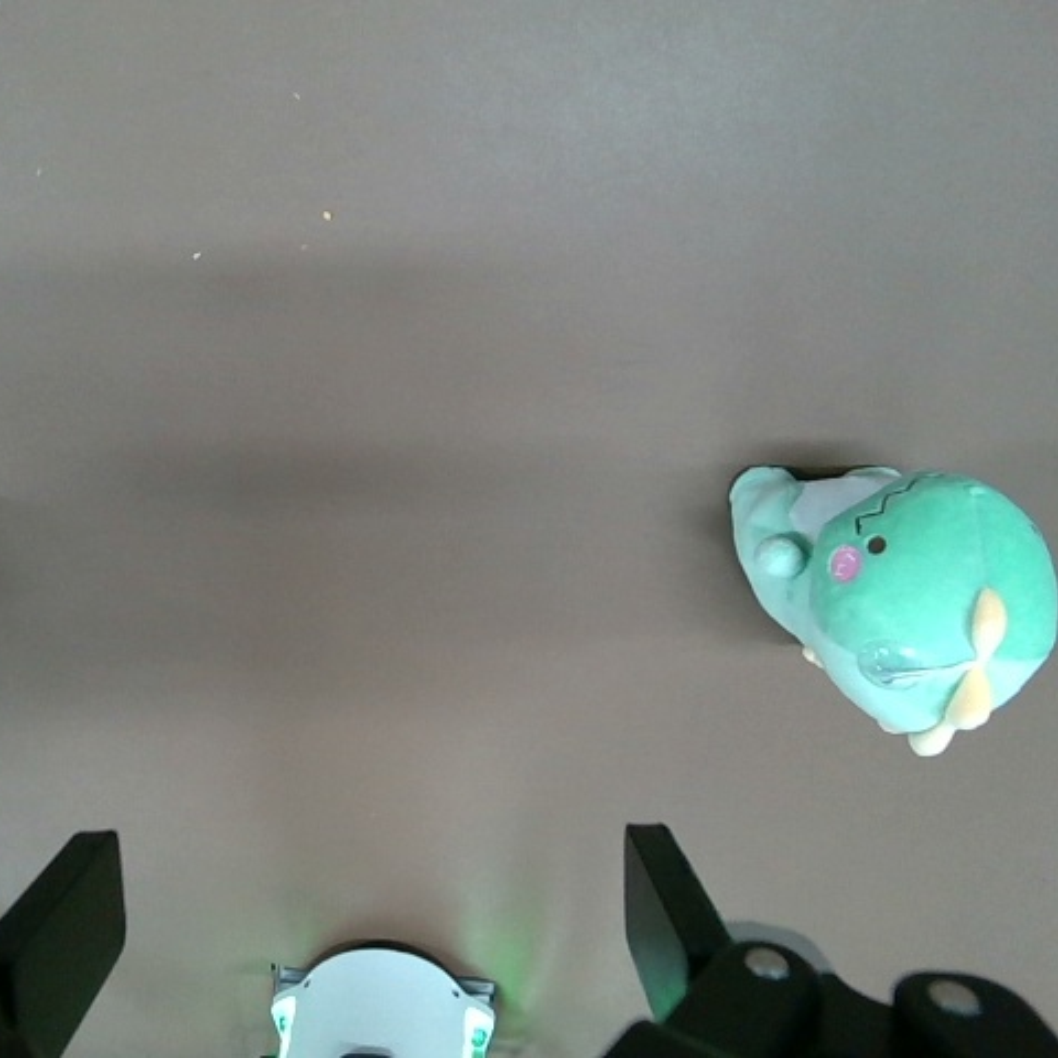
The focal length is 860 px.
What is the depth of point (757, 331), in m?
0.493
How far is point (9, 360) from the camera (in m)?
0.531
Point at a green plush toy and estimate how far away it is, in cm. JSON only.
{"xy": [913, 583], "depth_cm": 37.0}
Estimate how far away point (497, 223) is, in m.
0.480
